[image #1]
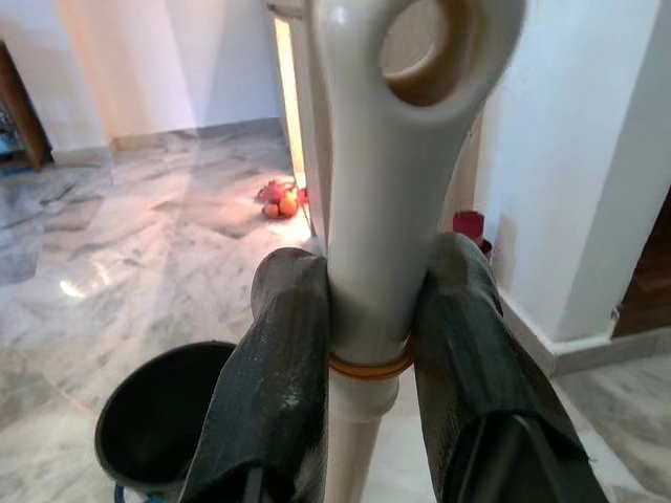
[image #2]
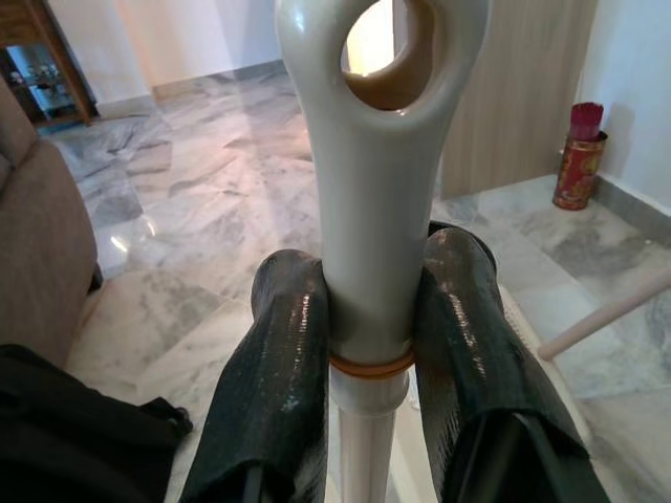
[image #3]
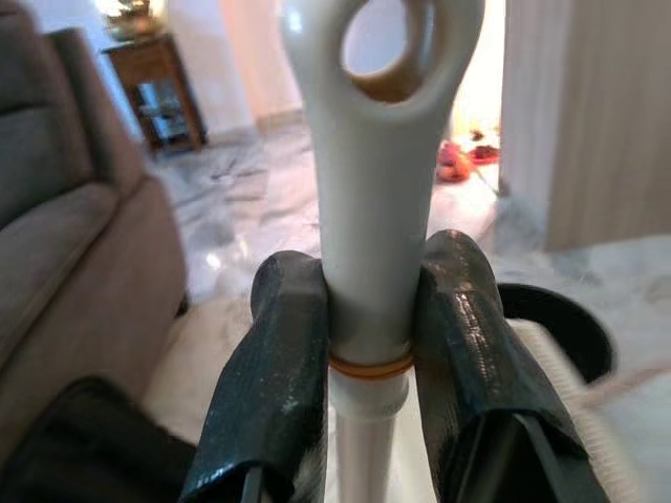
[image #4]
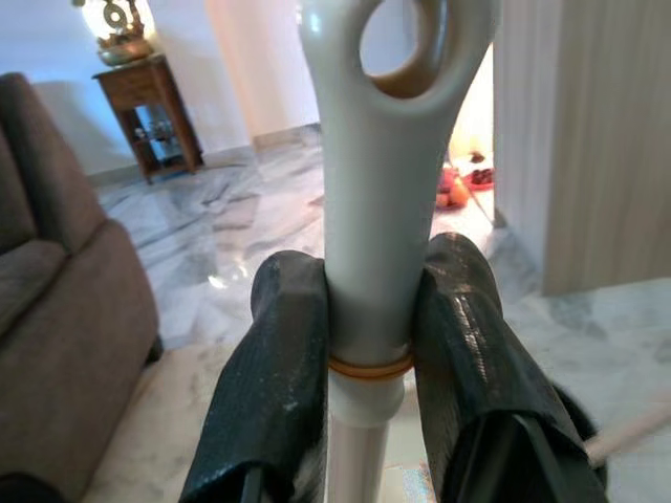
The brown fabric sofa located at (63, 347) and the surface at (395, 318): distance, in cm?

They're about 96.2 centimeters apart.

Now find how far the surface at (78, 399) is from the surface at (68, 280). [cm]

Somewhere around 24.5 centimeters.

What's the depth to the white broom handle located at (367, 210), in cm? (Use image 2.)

The white broom handle located at (367, 210) sits about 6.9 centimeters away.

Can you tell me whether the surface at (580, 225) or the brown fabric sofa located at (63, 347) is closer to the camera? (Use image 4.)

The brown fabric sofa located at (63, 347), by the look of it.

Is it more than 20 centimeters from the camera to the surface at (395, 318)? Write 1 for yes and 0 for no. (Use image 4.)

0

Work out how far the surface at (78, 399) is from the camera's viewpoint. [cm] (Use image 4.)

The camera is 86.0 centimeters from the surface at (78, 399).

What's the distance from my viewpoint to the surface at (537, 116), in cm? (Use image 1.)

Its depth is about 87.4 centimeters.

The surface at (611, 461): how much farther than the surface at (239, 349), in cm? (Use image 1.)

By about 76.0 centimeters.

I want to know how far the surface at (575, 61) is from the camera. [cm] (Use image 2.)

Its depth is about 121.5 centimeters.

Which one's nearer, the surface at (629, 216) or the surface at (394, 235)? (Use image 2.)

Pretty sure it's the surface at (394, 235).

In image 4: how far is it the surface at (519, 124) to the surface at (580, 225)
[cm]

I get 30.0 centimeters.

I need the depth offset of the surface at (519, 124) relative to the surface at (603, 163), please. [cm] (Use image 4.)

17.1 centimeters more distance.

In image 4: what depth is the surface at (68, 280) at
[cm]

Close to 88.9 centimeters.

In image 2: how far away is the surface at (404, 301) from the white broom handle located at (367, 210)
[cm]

~2.4 centimeters

